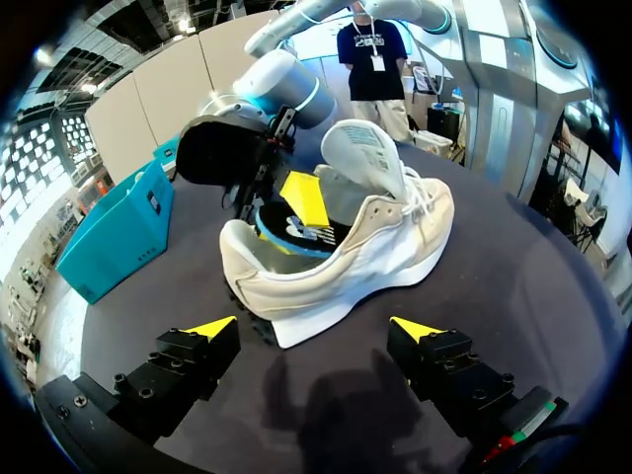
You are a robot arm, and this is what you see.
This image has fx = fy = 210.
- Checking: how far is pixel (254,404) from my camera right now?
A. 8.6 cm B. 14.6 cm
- B
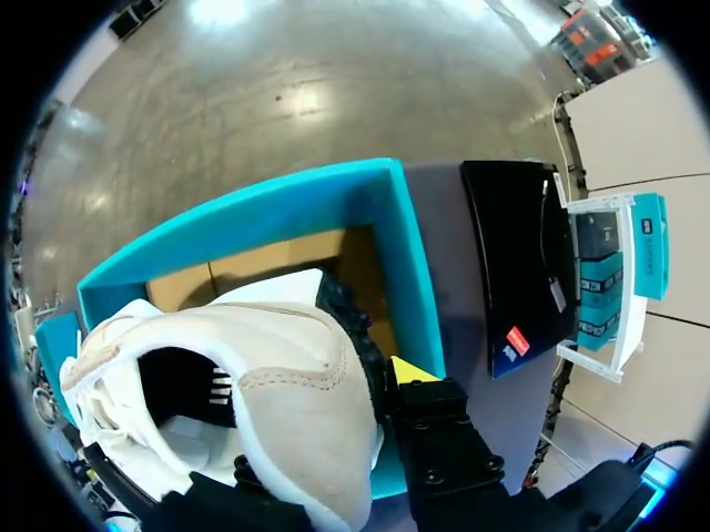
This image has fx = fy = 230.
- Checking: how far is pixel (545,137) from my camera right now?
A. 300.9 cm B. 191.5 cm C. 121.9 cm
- C
